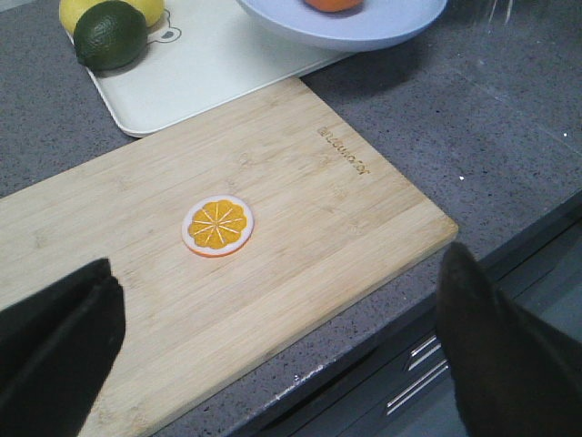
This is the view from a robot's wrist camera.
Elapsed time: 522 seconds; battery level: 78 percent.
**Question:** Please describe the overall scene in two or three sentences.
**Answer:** A wooden board lies on a dark speckled countertop, with a flat piece resembling a citrus slice resting on it. Behind the board are a white tray holding a dark green item and a yellow item, and part of a pale bowl containing something orange. Two dark, blurred shapes, probably the gripper's fingers, intrude at the lower edges of the view.

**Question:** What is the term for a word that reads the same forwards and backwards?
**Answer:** Such a word is called a palindrome.

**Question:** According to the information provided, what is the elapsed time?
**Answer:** 522 seconds

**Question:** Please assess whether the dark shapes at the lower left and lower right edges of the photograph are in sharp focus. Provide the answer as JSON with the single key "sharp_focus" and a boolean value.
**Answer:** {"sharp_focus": false}

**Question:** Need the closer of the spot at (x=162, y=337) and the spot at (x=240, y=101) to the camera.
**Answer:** the spot at (x=162, y=337)

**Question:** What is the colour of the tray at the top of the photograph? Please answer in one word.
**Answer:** White

